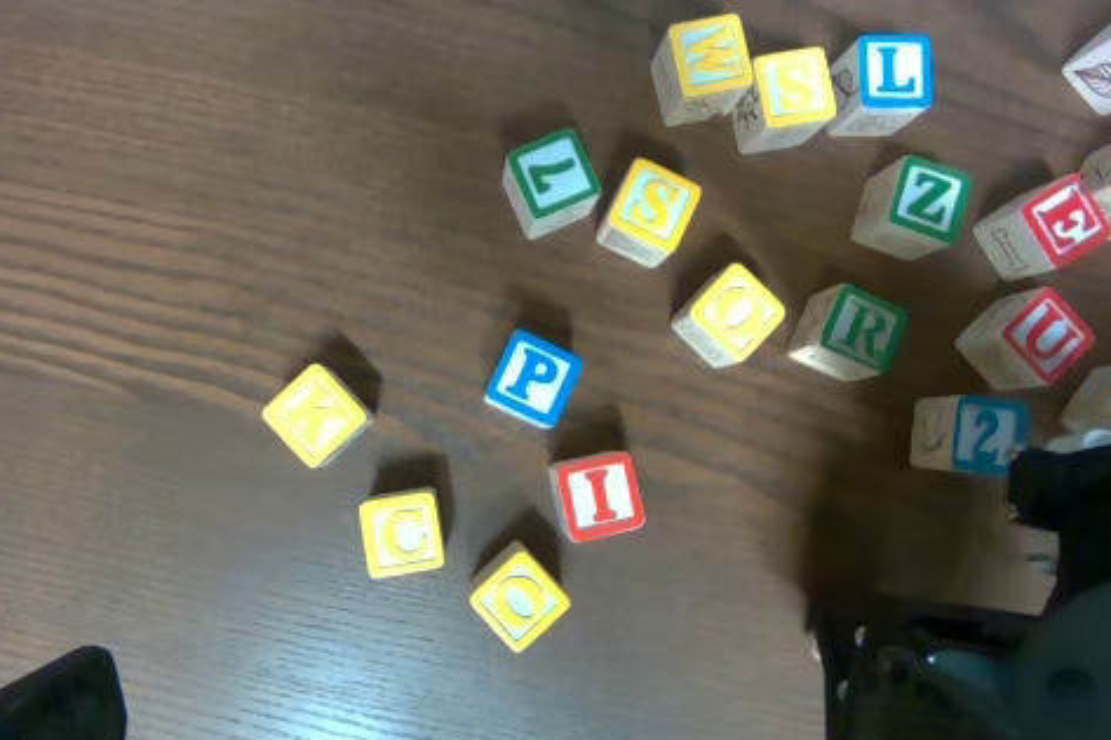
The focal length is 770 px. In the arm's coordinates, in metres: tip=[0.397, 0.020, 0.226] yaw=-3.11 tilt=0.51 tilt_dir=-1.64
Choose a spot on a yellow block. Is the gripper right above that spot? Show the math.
Yellow block: at (398, 518)
Where the gripper would land: (452, 530)
Offset right in the image ~ -0.021 m
Offset up in the image ~ 0.008 m
Image right, in the arm's axes = (cos(yaw), sin(yaw)) = (cos(-3.11), sin(-3.11)) = (-1.000, -0.032)
Image up, in the arm's axes = (-sin(yaw), cos(yaw)) = (0.032, -1.000)
Move = offset right * image right + offset up * image up = -0.021 * (-1.000, -0.032) + 0.008 * (0.032, -1.000) = (0.021, -0.007) m
Goal = tip + move = (0.397, 0.020) + (0.021, -0.007) = (0.418, 0.013) m
Distance to move = sqrt(0.021**2 + (-0.007)**2) = 0.022 m
Lined up (within 0.02 m)? 0.022 >= 0.02, so no
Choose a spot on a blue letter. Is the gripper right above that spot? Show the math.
Blue letter: at (539, 367)
Where the gripper would land: (452, 530)
Offset right in the image ~ 0.033 m
Offset up in the image ~ 0.066 m
Image right, in the arm's axes = (cos(yaw), sin(yaw)) = (cos(-3.11), sin(-3.11)) = (-1.000, -0.032)
Image up, in the arm's axes = (-sin(yaw), cos(yaw)) = (0.032, -1.000)
Move = offset right * image right + offset up * image up = 0.033 * (-1.000, -0.032) + 0.066 * (0.032, -1.000) = (-0.031, -0.067) m
Goal = tip + move = (0.397, 0.020) + (-0.031, -0.067) = (0.366, -0.047) m
Distance to move = sqrt((-0.031)**2 + (-0.067)**2) = 0.074 m
Lined up (within 0.02 m)? 0.074 >= 0.02, so no
